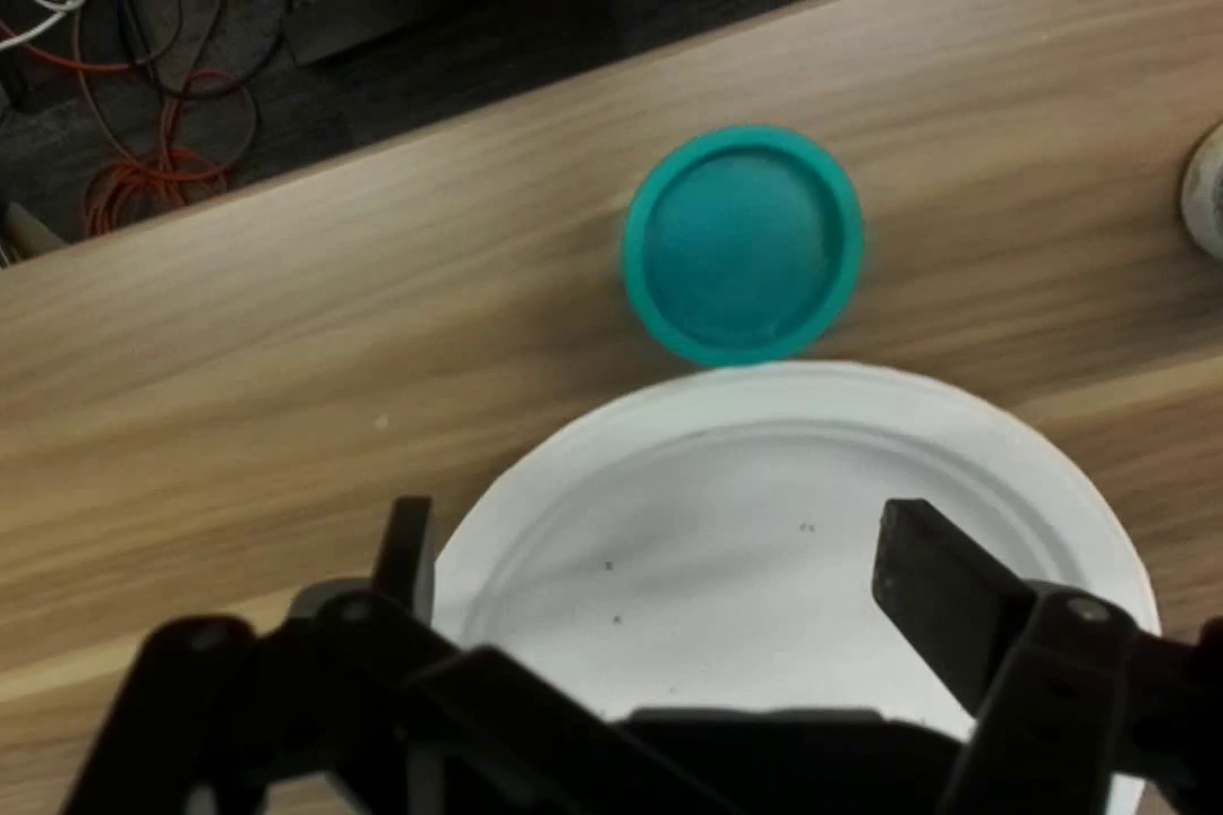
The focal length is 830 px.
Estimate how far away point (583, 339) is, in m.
0.238
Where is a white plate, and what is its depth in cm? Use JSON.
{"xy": [657, 558], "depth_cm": 25.3}
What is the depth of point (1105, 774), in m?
0.080
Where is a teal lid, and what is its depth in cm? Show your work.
Pixel: (742, 228)
Edge pixels: (622, 253), (862, 236)
Size in pixels = √((862 - 622)² + (253 - 236)²) = 241 px
Physical size ≈ 5.0 cm
Depth = focal length × physical size / size in pixels = 830 × 5.0 / 241 = 17.2 cm
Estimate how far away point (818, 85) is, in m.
0.218
